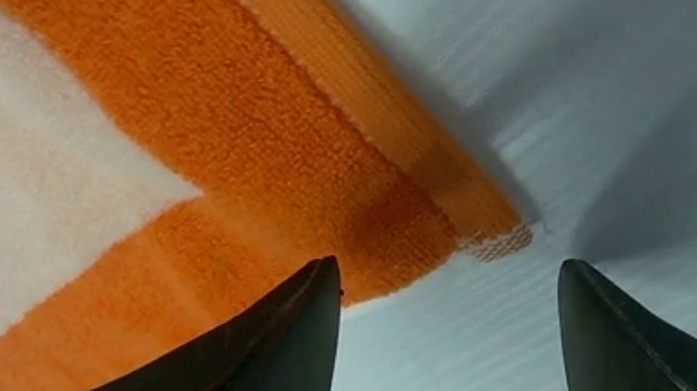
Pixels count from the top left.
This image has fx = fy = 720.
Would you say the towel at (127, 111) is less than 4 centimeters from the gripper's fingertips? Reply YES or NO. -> NO
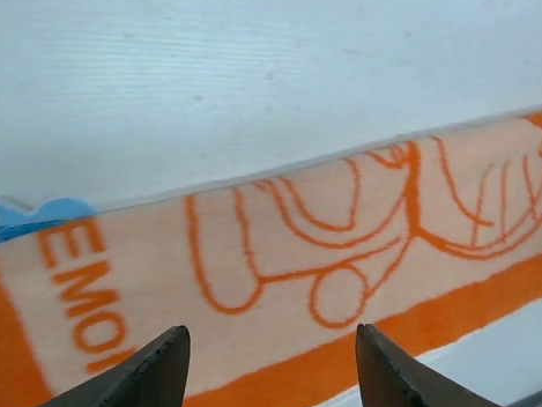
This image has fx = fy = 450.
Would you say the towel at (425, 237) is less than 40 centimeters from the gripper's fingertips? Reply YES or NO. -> YES
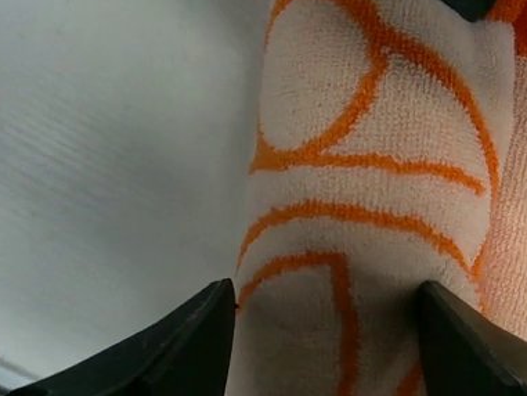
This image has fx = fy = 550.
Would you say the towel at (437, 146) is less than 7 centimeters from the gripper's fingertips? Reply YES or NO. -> YES
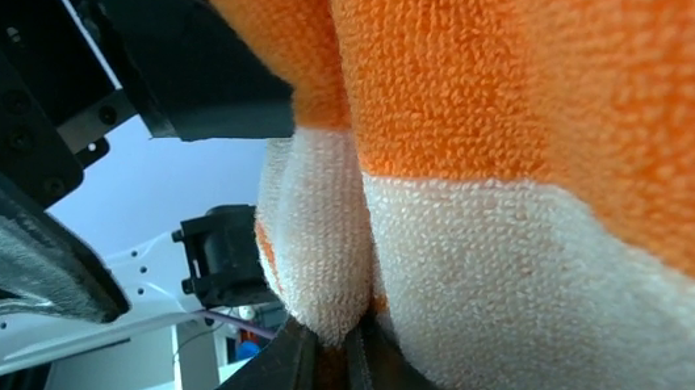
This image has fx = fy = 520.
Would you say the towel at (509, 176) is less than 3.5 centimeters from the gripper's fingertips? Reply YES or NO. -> NO
